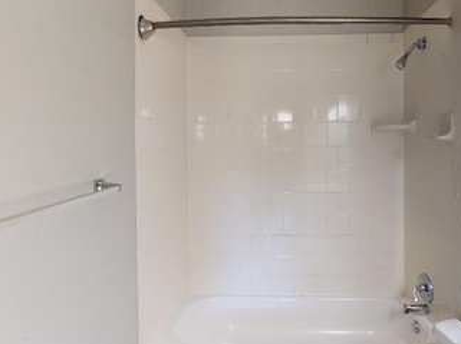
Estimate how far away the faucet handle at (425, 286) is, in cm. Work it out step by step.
Edges: (424, 272), (424, 303)
Real size ≈ 15.6 cm
Apparent size = 303 − 272 = 31 px
Focal length ≈ 530 px
Depth = focal length × real size ÷ apparent size = 530 × 15.6 ÷ 31 = 266.7 cm
